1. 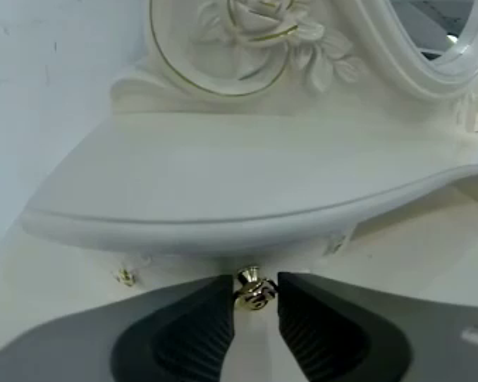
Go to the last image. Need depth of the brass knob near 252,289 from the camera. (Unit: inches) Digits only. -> 4.3
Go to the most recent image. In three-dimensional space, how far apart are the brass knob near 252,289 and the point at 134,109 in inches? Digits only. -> 6.6
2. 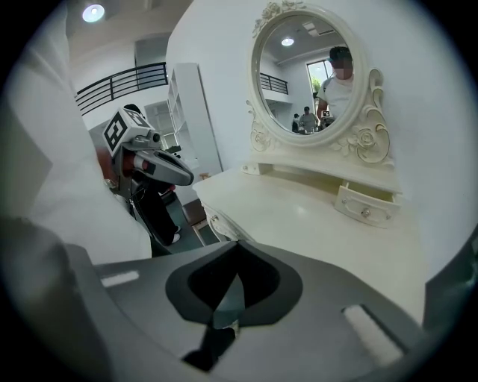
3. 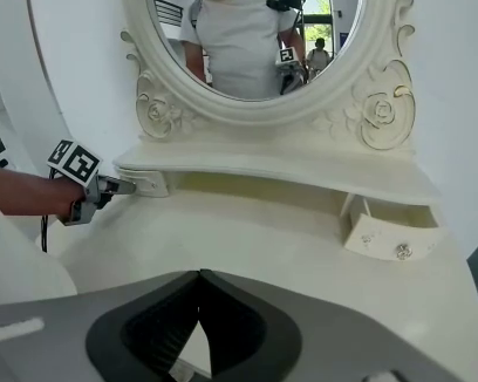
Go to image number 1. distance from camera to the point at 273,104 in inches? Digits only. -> 7.5
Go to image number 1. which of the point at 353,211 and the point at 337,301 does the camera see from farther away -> point at 353,211
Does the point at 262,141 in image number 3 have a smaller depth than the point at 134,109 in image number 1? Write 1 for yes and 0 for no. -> 0
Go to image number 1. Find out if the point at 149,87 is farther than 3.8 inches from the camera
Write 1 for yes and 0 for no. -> 1
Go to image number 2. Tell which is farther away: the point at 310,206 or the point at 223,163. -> point at 223,163
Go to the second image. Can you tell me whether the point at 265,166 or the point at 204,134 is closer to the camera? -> point at 265,166
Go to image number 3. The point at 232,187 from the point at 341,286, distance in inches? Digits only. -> 12.7
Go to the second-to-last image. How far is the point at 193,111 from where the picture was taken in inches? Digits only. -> 42.8
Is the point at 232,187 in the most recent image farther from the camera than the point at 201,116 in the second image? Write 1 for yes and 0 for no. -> 0
